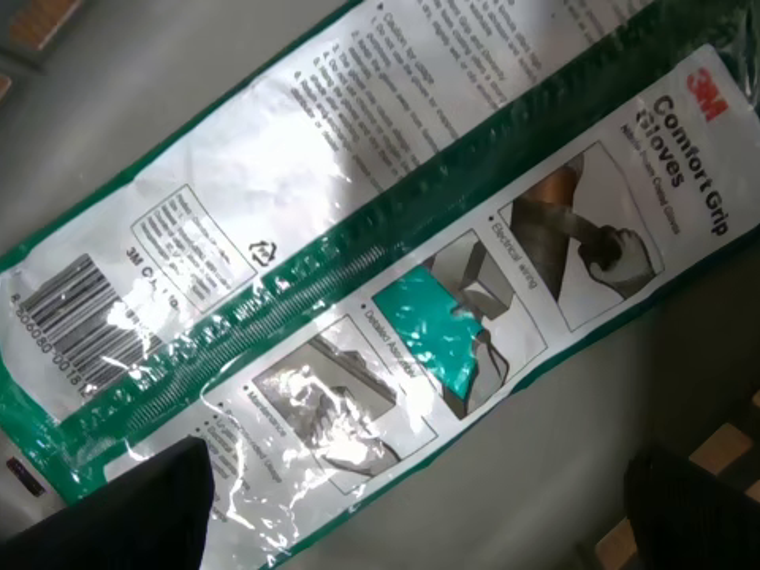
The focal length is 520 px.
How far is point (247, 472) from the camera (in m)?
0.174
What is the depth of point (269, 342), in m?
0.166
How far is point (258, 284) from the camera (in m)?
0.163
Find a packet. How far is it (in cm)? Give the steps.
Pixel: (448, 192)
Edge pixels: (288, 54), (516, 388)
Size in the image = √((516 − 288)² + (388 − 54)²) = 404 px
Real size ≈ 12.9 cm
Distance from the camera = focal length × real size ÷ size in the image = 520 × 12.9 ÷ 404 = 16.6 cm
